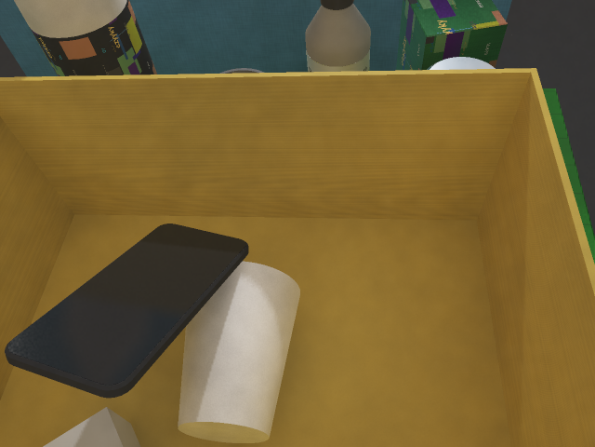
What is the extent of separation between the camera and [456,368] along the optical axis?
38.8 cm

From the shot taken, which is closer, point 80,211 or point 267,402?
point 267,402

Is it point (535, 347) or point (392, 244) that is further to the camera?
point (392, 244)

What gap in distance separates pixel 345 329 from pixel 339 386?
0.153 ft

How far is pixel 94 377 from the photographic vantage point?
0.245 m

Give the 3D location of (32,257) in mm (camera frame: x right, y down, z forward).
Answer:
(-232, 30, 440)

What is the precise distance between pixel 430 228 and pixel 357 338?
0.127 meters

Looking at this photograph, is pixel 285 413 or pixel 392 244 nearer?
pixel 285 413

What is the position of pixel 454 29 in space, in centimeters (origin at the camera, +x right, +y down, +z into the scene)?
(13.3, -16.4, 42.7)

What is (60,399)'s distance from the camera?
15.72 inches

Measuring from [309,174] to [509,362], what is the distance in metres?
0.211

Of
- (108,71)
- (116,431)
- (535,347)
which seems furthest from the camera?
(108,71)

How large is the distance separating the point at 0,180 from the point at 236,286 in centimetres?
21.4

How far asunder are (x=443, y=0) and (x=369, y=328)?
297 mm

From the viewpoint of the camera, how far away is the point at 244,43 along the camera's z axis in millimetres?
908

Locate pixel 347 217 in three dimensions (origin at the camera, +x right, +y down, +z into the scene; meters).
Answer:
(0.047, -0.006, 0.475)

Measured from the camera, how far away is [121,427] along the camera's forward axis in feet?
1.152

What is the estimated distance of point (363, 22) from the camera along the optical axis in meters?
0.463

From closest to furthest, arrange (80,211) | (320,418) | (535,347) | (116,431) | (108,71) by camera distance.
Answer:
(535,347) → (116,431) → (320,418) → (108,71) → (80,211)

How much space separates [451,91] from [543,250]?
12.2 cm

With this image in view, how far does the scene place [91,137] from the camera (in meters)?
0.410

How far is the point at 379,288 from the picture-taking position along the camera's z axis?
432 mm

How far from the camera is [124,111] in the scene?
383 millimetres
